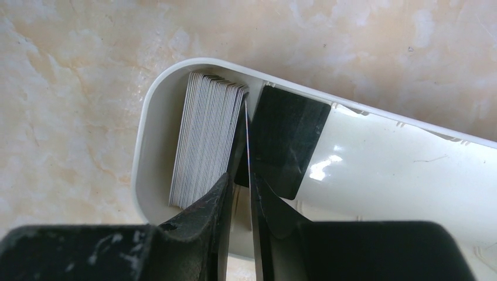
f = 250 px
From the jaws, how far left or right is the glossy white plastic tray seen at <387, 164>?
12 cm right.
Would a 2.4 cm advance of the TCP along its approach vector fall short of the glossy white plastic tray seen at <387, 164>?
Yes.
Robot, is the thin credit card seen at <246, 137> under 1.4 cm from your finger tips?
No.
